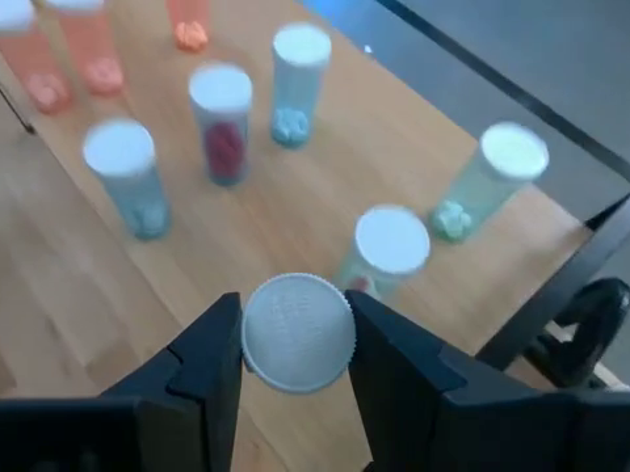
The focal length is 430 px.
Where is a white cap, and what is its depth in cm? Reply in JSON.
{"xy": [298, 327], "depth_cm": 9.3}
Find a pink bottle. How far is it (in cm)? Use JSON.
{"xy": [42, 79], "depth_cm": 22.8}
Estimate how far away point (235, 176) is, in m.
0.223
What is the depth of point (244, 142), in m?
0.206
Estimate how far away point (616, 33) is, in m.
1.772
